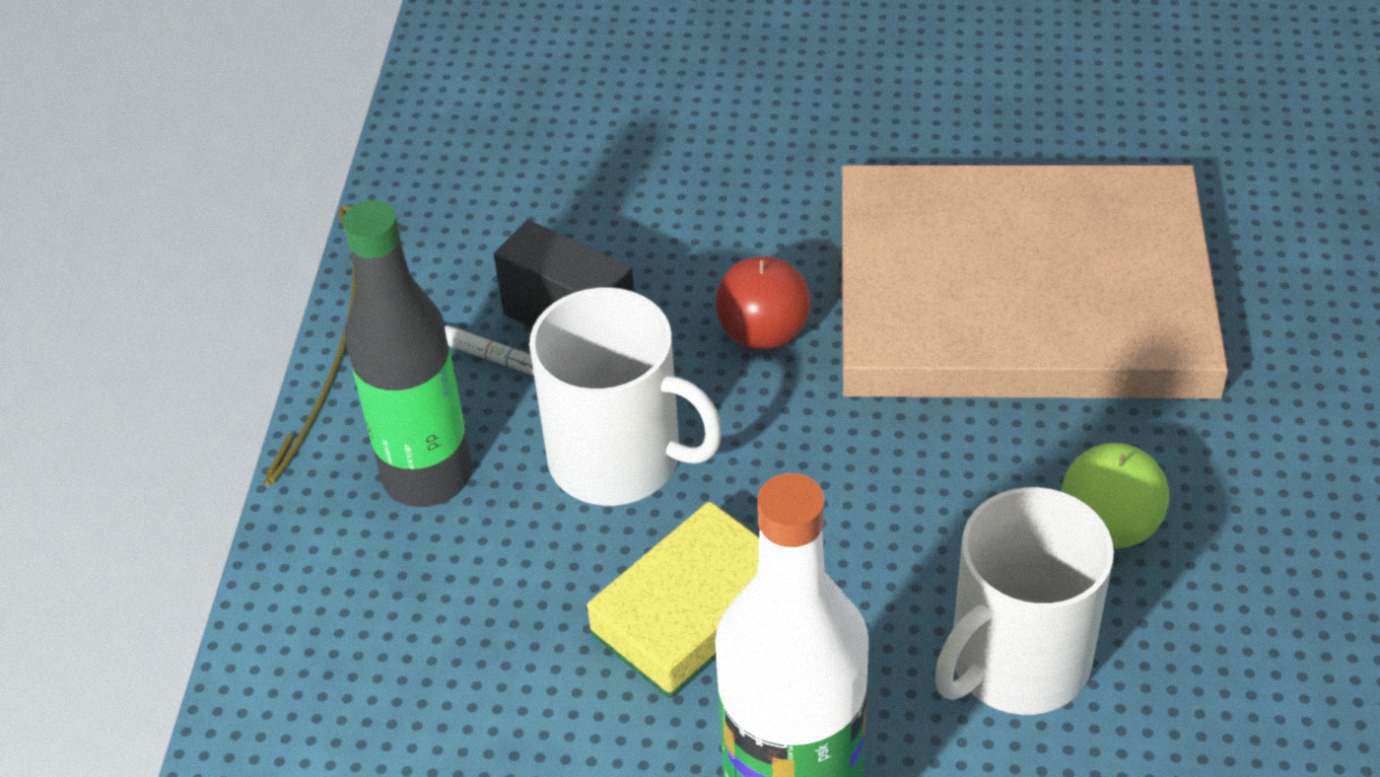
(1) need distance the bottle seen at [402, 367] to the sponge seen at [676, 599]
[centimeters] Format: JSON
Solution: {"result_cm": 21}
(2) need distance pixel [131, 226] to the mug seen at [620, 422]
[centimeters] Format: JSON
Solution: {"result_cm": 158}
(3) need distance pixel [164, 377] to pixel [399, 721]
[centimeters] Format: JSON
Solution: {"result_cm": 137}
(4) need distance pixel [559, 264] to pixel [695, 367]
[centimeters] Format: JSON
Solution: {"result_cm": 12}
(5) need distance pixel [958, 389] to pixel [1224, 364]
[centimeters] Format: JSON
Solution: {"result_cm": 17}
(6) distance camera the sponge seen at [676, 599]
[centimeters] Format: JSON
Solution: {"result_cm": 122}
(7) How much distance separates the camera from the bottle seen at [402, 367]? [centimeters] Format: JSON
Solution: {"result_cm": 121}
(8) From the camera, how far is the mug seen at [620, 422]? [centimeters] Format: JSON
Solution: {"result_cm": 125}
